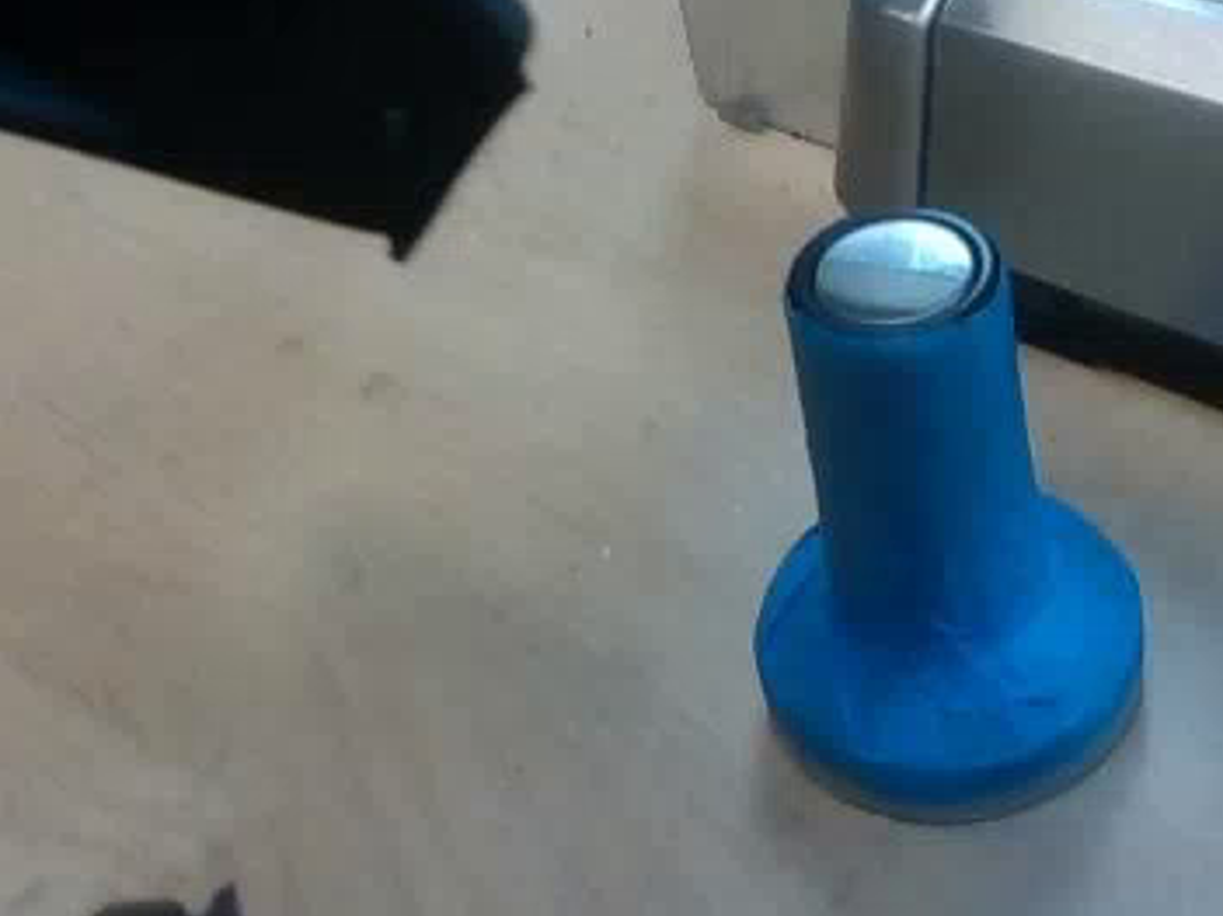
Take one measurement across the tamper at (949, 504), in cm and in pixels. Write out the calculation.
Physical span ≈ 7.6 cm
Opposite edges: (949, 217), (949, 820)
Span in the image = 820 − 217 = 603 px
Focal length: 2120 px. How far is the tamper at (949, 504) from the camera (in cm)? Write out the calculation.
Depth = focal length × physical span ÷ span in the image = 2120 × 7.6 ÷ 603 = 26.7 cm
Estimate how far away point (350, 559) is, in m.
0.32
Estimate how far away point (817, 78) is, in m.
0.37
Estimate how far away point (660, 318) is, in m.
0.35
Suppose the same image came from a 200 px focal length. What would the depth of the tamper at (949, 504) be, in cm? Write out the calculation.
Depth = focal length × physical span ÷ span in the image = 200 × 7.6 ÷ 603 = 2.5 cm
